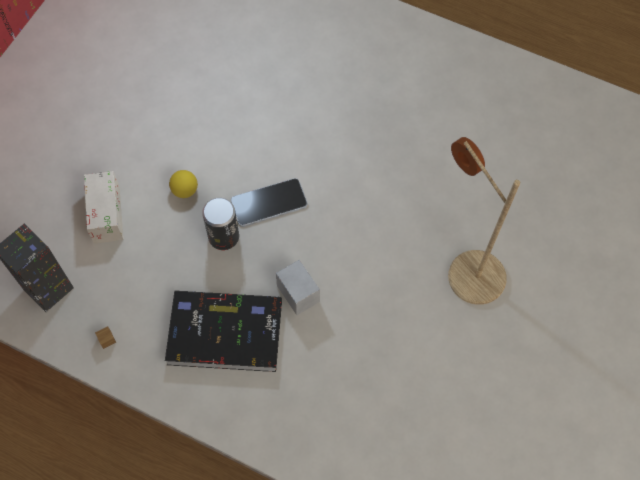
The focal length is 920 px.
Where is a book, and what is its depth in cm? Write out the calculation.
Location: (224, 331)
Endpoints: (169, 327), (278, 334)
Apparent span = √((278 − 169)² + (334 − 327)²) = 109 px
Physical span ≈ 21.8 cm
Depth = focal length × physical span ÷ apparent span = 920 × 21.8 ÷ 109 = 184.0 cm
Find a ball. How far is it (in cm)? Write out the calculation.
Location: (183, 184)
Endpoints: (169, 184), (197, 184)
Apparent span = 197 − 169 = 28 px
Physical span ≈ 5.9 cm
Depth = focal length × physical span ÷ apparent span = 920 × 5.9 ÷ 28 = 193.9 cm
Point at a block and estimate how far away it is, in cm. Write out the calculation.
Location: (298, 287)
Endpoints: (285, 268), (311, 306)
Apparent span = √((311 − 285)² + (306 − 268)²) = 46 px
Physical span ≈ 9.4 cm
Depth = focal length × physical span ÷ apparent span = 920 × 9.4 ÷ 46 = 188.0 cm
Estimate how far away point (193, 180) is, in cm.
195.4
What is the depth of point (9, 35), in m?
2.141
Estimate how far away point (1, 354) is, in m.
2.701
